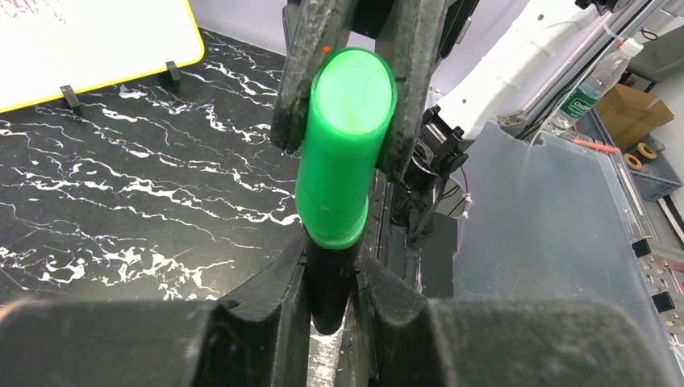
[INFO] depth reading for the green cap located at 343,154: 61 mm
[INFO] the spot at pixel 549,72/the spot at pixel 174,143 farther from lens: the spot at pixel 549,72
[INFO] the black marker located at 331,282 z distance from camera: 101 mm
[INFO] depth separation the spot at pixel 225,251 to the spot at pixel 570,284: 125 mm
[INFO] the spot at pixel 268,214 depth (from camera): 498 mm
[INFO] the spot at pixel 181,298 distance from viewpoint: 404 mm
